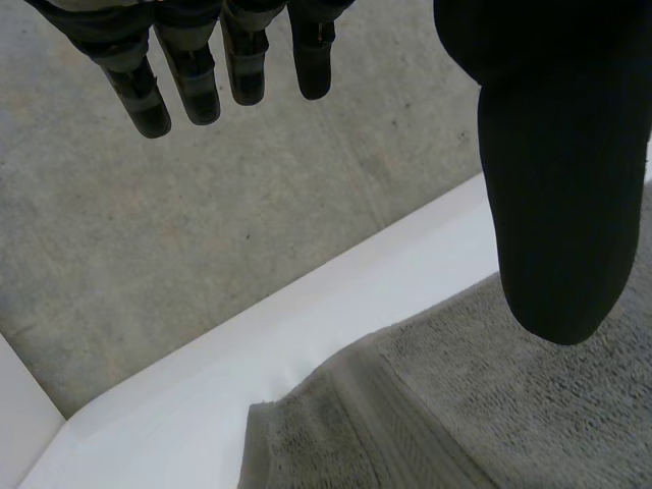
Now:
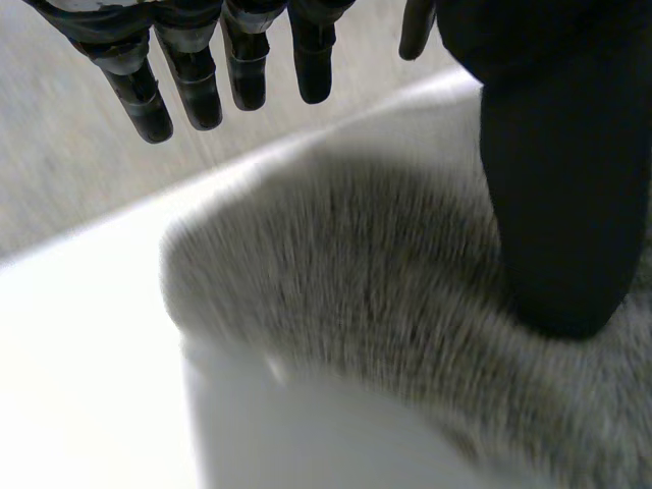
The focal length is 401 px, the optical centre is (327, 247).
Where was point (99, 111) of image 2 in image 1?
[287, 186]
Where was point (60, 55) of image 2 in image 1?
[258, 143]
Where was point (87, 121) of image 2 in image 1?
[277, 196]
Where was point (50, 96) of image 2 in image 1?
[250, 178]
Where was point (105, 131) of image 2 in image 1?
[292, 203]
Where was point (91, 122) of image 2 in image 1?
[281, 197]
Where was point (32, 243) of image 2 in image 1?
[234, 310]
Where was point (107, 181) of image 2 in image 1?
[294, 248]
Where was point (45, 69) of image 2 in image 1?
[247, 157]
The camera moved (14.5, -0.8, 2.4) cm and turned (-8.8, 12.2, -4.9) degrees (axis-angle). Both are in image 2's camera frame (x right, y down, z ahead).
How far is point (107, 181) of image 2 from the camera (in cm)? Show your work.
Same point in image 1: (294, 248)
Lens distortion: small
Without the rotation = (294, 248) rotated by (8.8, -12.2, 4.9) degrees = (207, 178)
Disparity in x = 207 - 107 = 100 px
Pixels from centre = 207 - 327 = -120 px
Depth = (focal length × move right - pixels from centre × move ahead) / disparity = (401 × 14.5 - (-120) × 2.4) / 100 = (5814.5 - (-288)) / 100 = 6102.5 / 100 = 61.0 cm
